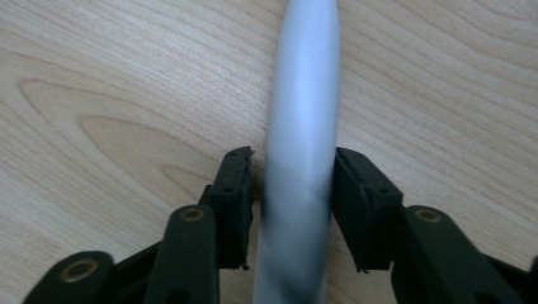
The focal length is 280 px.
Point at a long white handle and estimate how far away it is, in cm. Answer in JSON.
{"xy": [301, 141], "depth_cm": 8.4}
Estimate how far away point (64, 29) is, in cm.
11.3
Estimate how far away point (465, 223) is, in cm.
11.6
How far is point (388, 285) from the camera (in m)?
0.115
